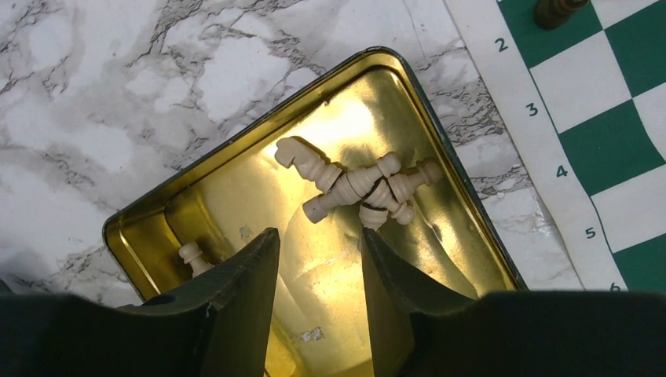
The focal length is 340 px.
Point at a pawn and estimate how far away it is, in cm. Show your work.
Position in the image: (403, 184)
Edge pixels: (392, 191), (440, 168)
Apparent span = sqrt((440 - 392)^2 + (191 - 168)^2) = 53 px
Real span ≈ 2.9 cm
Depth = focal length * real span / apparent span = 340 * 2.9 / 53 = 18.6 cm
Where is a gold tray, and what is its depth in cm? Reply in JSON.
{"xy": [359, 113], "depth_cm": 18.9}
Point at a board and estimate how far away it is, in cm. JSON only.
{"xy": [574, 78], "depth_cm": 17.0}
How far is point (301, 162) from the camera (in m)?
0.183
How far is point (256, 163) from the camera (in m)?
0.203
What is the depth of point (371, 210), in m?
0.183
